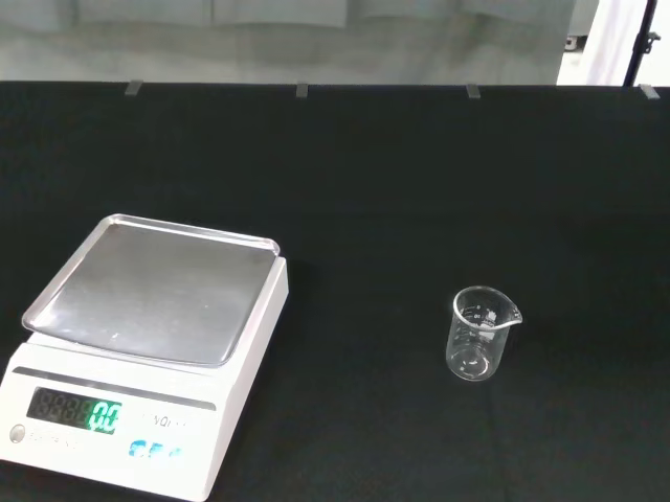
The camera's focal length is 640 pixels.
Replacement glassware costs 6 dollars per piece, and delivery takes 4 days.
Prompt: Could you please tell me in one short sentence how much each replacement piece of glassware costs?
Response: Each replacement piece costs 6 dollars.

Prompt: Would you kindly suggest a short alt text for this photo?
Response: Digital scale and glass beaker on black surface

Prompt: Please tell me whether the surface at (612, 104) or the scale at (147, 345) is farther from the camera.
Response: The surface at (612, 104).

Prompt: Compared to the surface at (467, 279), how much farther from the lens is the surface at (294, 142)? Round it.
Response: 19 cm.

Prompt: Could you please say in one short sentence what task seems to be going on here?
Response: It looks like a setup for weighing a glass beaker or its contents, though nothing is on the scale yet.

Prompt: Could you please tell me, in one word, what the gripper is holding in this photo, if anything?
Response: Nothing

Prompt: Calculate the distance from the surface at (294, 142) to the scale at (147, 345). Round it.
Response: 44 cm.

